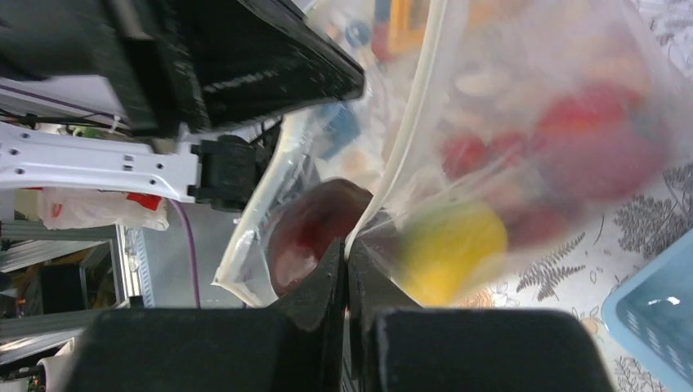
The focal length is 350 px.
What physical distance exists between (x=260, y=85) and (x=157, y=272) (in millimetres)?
691

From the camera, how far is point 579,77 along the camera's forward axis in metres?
0.318

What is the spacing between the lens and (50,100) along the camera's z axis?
547 mm

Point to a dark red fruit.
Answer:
(310,233)

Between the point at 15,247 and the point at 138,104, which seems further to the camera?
the point at 15,247

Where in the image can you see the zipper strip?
(413,114)

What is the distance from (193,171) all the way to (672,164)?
1.457 ft

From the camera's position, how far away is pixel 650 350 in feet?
0.686

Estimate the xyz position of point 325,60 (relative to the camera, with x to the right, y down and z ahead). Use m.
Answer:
(-0.011, -0.064, 0.161)

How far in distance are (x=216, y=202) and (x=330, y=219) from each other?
0.259m

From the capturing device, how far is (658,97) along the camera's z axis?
0.939ft

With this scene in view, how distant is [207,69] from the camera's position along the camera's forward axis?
0.147 metres

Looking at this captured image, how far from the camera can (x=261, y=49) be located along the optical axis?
149 mm

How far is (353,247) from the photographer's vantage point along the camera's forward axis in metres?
0.125

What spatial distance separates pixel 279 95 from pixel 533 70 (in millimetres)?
283

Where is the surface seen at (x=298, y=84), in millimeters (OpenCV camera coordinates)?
(-24, -55, 167)

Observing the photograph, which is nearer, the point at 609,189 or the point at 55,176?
the point at 609,189

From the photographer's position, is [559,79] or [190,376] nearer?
[190,376]

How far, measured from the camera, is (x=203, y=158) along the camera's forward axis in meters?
0.396
